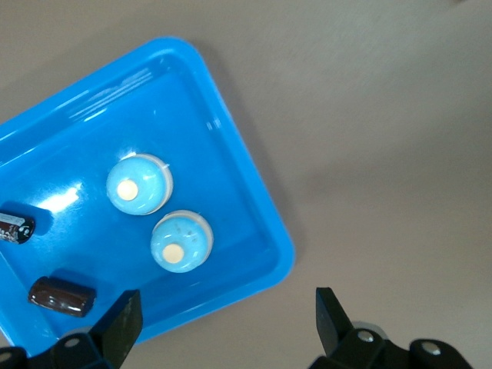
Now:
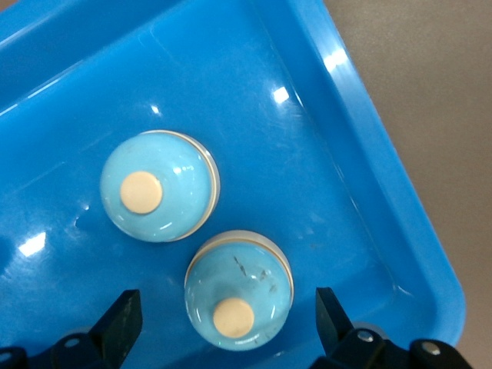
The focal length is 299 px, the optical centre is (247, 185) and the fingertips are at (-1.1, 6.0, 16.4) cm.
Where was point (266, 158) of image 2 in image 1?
[199, 170]
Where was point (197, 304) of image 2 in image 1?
[156, 246]
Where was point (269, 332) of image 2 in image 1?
[194, 263]
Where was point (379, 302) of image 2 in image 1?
[260, 252]
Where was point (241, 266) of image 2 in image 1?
[178, 228]
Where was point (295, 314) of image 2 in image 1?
[214, 257]
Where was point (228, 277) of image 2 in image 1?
[172, 233]
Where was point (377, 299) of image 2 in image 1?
[259, 250]
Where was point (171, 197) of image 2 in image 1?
[143, 192]
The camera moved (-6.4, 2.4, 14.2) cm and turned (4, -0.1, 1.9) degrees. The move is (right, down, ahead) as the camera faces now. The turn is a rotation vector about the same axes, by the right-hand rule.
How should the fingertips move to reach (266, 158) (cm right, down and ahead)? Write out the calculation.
Match in image 1: (199, 170)
Lens distortion: small
With the camera's turn undone = (199, 170) rotated by (-4, 0.1, -1.9) degrees = (199, 192)
Parallax in x = 199 − 266 = -67 px
Pixels from centre = 199 − 247 = -48 px
Depth = (focal length × move right − pixels from centre × move ahead) ÷ parallax = (299 × (-6.4) − (-48) × 14.2) ÷ (-67) = (-1913.6 − (-681.6)) ÷ (-67) = -1232 ÷ (-67) = 18.4 cm
Right of the camera = (x − centre x) × depth ÷ focal length = (266 − 247) × 18.4 ÷ 299 = 1.2 cm
Down from the camera = (y − centre y) × depth ÷ focal length = (158 − 185) × 18.4 ÷ 299 = -1.7 cm
From the fingertips = (right, down, depth) − fingertips = (1.2, -1.7, 18.4) − (-1.1, 6.0, 16.4) = (2.3, -7.7, 2.0) cm
Would the fingertips close on that exact spot? no
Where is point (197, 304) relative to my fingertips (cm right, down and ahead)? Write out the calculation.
Match in image 1: (156, 246)
Lens distortion: small
With the camera's turn undone = (156, 246) rotated by (-4, 0.1, -1.9) degrees = (157, 271)
Parallax in x = 157 − 197 = -40 px
Pixels from centre = 157 − 247 = -90 px
Depth = (focal length × move right − pixels from centre × move ahead) ÷ parallax = (299 × (-6.4) − (-90) × 14.2) ÷ (-40) = (-1913.6 − (-1278)) ÷ (-40) = -635.6 ÷ (-40) = 15.9 cm
Right of the camera = (x − centre x) × depth ÷ focal length = (197 − 247) × 15.9 ÷ 299 = -2.7 cm
Down from the camera = (y − centre y) × depth ÷ focal length = (304 − 185) × 15.9 ÷ 299 = 6.3 cm
From the fingertips = (right, down, depth) − fingertips = (-2.7, 6.3, 15.9) − (-1.1, 6.0, 16.4) = (-1.6, 0.3, -0.5) cm
Would the fingertips close on that exact spot? yes
